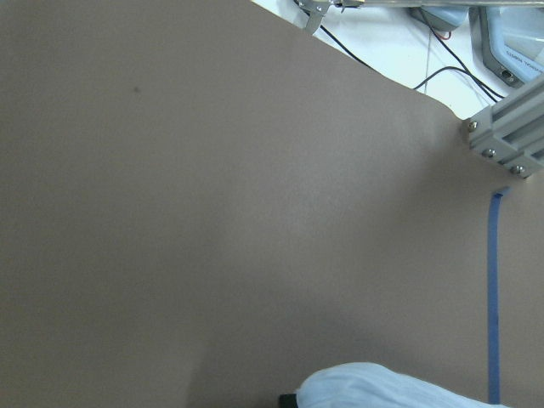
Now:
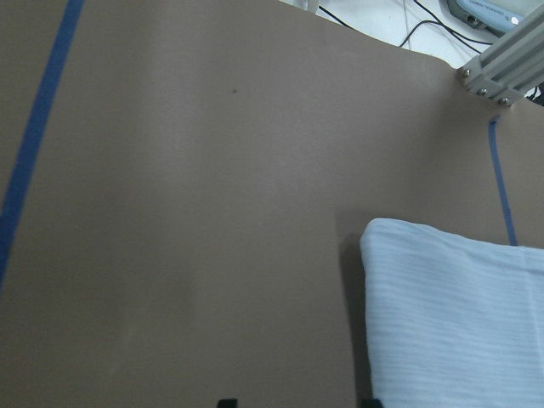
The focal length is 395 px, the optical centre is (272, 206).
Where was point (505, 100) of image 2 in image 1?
[519, 169]
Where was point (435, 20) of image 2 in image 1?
[462, 68]
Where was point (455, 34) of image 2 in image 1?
[483, 87]
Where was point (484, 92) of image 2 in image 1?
[491, 153]
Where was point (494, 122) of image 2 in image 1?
[499, 196]
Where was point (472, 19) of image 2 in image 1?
[507, 74]
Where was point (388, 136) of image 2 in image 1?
[343, 186]
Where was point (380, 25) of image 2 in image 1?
[394, 61]
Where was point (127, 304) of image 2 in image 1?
out of view
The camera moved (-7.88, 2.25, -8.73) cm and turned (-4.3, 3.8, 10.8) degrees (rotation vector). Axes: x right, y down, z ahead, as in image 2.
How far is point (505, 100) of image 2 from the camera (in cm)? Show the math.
Same point in image 1: (519, 169)
Lens distortion: small
Without the rotation = (519, 169) rotated by (4.3, -3.8, -10.8) degrees = (474, 99)
Disparity in x = 474 - 505 = -31 px
Pixels from centre = 474 - 272 = 202 px
Depth = (focal length × move right - pixels from centre × move ahead) / disparity = (395 × (-7.88) - 202 × (-8.73)) / (-31) = (-3112.6 - (-1763.46)) / (-31) = -1349.14 / (-31) = 43.5 cm
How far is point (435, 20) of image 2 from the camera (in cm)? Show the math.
Same point in image 1: (462, 68)
Lens distortion: small
Without the rotation = (462, 68) rotated by (4.3, -3.8, -10.8) degrees = (405, 7)
Disparity in x = 405 - 435 = -30 px
Pixels from centre = 405 - 272 = 133 px
Depth = (focal length × move right - pixels from centre × move ahead) / disparity = (395 × (-7.88) - 133 × (-8.73)) / (-30) = (-3112.6 - (-1161.09)) / (-30) = -1951.51 / (-30) = 65.1 cm
